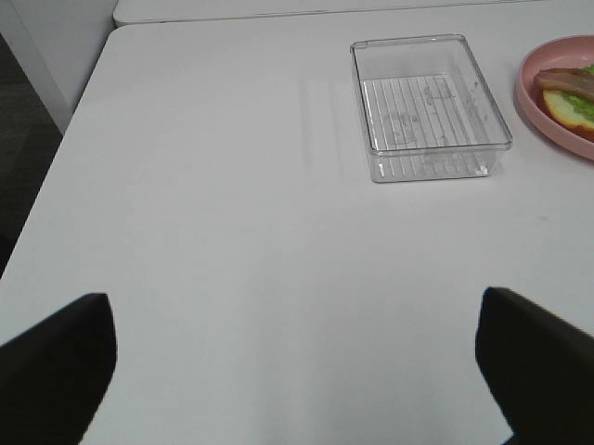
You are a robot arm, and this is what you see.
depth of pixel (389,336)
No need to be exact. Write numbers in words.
thirty-six centimetres
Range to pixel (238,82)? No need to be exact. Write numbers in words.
fifty-nine centimetres
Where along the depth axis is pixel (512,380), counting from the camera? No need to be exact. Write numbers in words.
eleven centimetres
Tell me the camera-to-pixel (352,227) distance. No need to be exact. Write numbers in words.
forty-three centimetres
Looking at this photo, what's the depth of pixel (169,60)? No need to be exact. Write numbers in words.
sixty-two centimetres
